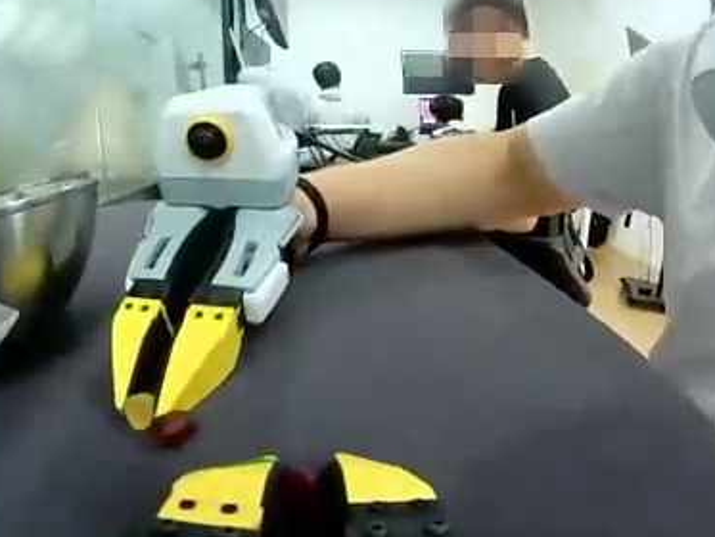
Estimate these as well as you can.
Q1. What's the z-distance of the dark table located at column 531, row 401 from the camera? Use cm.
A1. ~16.2 centimetres.

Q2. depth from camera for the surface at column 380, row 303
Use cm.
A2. ~25.8 centimetres.

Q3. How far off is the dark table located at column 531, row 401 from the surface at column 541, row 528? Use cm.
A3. ~6.9 centimetres.

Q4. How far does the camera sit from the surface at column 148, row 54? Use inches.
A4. ~49.1 inches.

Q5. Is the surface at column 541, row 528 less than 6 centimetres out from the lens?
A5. No.

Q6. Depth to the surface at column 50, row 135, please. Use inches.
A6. ~27.6 inches.

